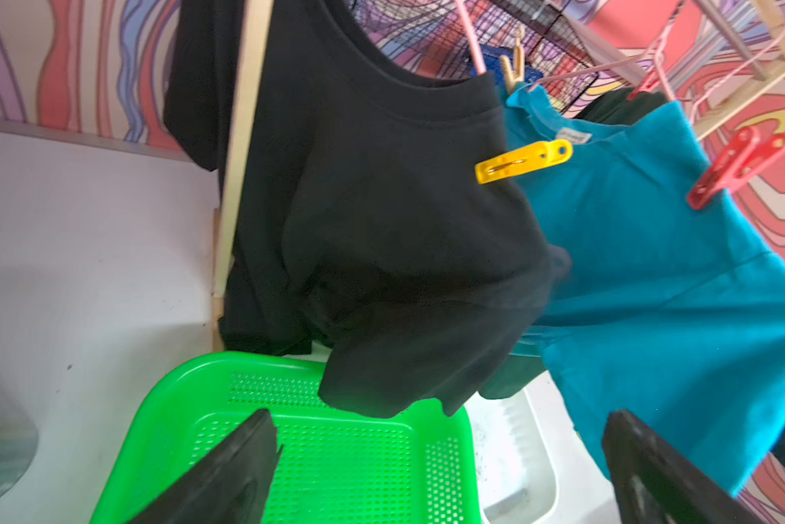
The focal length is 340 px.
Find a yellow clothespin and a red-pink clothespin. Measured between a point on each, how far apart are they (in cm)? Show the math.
Yellow clothespin: pixel (524, 160), depth ≈ 18.7 cm
Red-pink clothespin: pixel (735, 167), depth ≈ 19.2 cm
Gap across the image ≈ 12.3 cm
Depth gap = 19.2 − 18.7 = 0.5 cm
Total distance = √(gap across the image² + depth gap²) = √(12.3² + 0.5²) = 12.3 cm
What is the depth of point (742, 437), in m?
0.173
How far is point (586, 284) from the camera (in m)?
0.293
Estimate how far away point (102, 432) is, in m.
0.360
